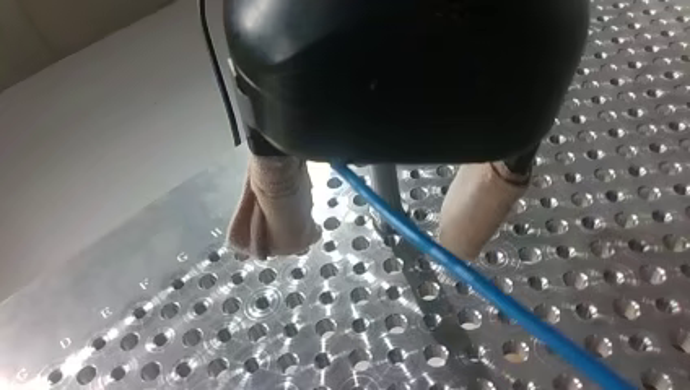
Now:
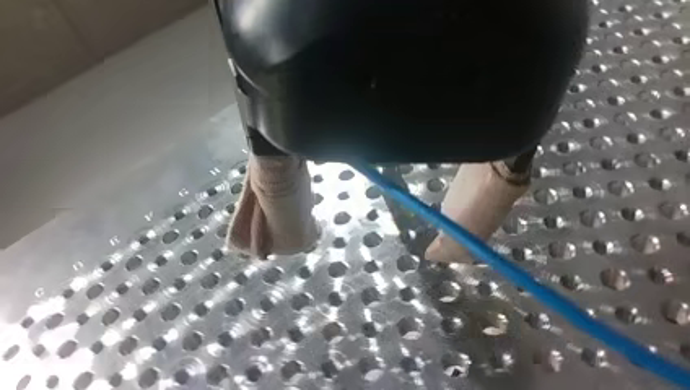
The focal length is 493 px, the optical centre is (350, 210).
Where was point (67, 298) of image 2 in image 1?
[56, 382]
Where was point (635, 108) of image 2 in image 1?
[659, 182]
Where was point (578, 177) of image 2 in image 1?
[608, 261]
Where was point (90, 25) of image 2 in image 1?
[54, 22]
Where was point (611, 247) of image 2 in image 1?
[649, 345]
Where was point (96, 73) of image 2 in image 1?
[60, 73]
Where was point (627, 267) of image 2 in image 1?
[668, 369]
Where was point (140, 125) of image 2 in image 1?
[107, 129]
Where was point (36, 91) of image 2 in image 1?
out of view
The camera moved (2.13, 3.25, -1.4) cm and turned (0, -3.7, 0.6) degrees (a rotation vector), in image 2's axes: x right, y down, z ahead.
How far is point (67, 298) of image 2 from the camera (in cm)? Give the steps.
In image 1: (56, 382)
Lens distortion: small
Corrected for the turn = (56, 382) rotated by (0, 3.7, -0.6) degrees = (99, 379)
Shift in y = 379 − 298 = 81 px
Pixels from centre = 379 − 210 = 169 px
Depth = (focal length × move down − pixels from centre × move ahead) / shift = (493 × 3.25 − 169 × (-1.4)) / 81 = (1602.25 − (-236.6)) / 81 = 1838.85 / 81 = 22.7 cm
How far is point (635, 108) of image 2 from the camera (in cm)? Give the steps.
In image 1: (659, 182)
Lens distortion: small
Corrected for the turn = (659, 182) rotated by (0, 3.7, -0.6) degrees = (705, 177)
Shift in x = 705 − 635 = 70 px
Pixels from centre = 705 − 350 = 355 px
Depth = (focal length × move right − pixels from centre × move ahead) / shift = (493 × 2.13 − 355 × (-1.4)) / 70 = (1050.09 − (-497)) / 70 = 1547.09 / 70 = 22.1 cm
